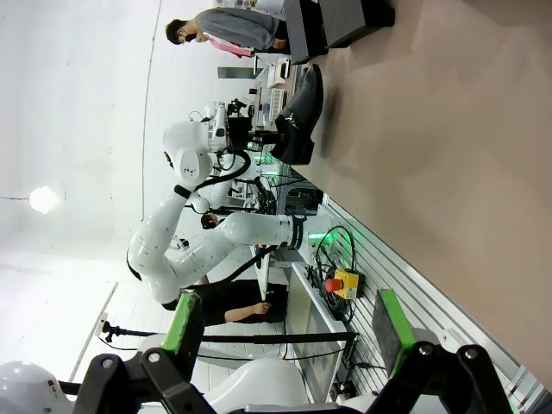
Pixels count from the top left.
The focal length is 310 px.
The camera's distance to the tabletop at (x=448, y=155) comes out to 0.37 m.
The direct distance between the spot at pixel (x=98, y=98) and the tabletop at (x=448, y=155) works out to 5.30 m.
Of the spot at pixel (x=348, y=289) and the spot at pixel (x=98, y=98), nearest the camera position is the spot at pixel (x=348, y=289).
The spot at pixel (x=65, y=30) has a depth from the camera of 3.78 m.
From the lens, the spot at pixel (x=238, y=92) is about 4.83 m away.
